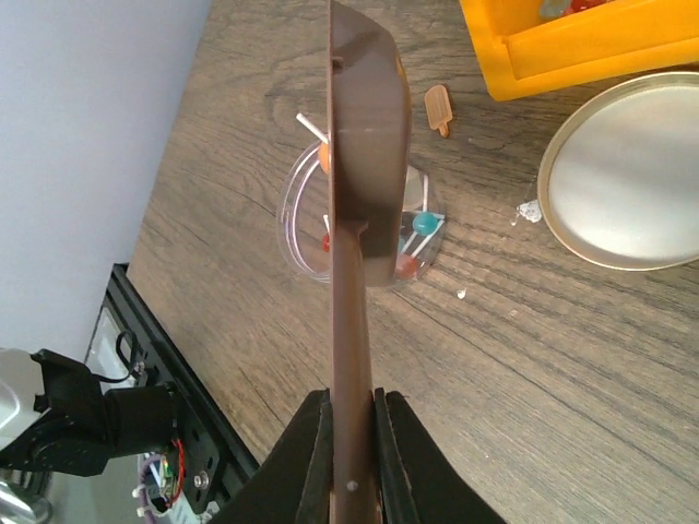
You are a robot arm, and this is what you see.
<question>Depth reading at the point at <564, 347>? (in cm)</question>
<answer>Approx. 20.0 cm.</answer>
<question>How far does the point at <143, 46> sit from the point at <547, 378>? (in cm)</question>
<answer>Approx. 61.0 cm.</answer>
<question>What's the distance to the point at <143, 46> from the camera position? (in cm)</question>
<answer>Approx. 55.5 cm.</answer>
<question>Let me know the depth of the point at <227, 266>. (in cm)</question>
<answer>Approx. 41.6 cm.</answer>
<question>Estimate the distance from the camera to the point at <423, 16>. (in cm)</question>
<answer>Approx. 28.9 cm.</answer>
